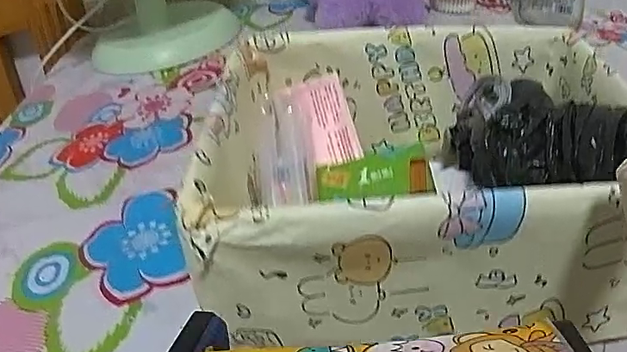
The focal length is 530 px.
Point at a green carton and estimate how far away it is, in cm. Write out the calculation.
Position in the image: (374, 175)
Endpoints: (316, 181), (428, 167)
Apparent size = √((428 - 316)² + (181 - 167)²) = 113 px
True size ≈ 5.2 cm
Depth = focal length · true size / apparent size = 530 · 5.2 / 113 = 24.4 cm
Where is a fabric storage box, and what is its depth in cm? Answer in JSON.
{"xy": [418, 261], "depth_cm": 17.9}
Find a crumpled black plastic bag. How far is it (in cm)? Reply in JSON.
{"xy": [555, 142], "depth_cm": 23.1}
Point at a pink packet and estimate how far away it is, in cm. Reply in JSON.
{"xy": [326, 132], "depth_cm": 28.2}
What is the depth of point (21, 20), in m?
0.571
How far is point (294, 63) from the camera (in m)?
0.289
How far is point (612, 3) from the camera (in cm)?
67.0
